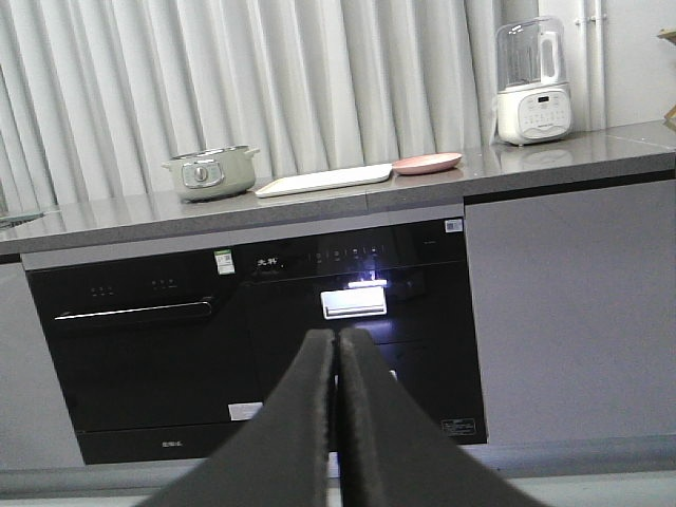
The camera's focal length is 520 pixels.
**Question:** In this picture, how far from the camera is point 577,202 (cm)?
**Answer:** 118.8 centimetres

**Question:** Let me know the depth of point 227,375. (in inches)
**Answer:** 56.4 inches

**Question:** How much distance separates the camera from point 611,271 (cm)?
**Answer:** 122.2 centimetres

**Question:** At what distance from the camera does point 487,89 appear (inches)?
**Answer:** 68.8 inches

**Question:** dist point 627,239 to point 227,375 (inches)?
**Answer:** 41.5 inches

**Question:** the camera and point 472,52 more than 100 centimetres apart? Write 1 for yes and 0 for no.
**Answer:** 1

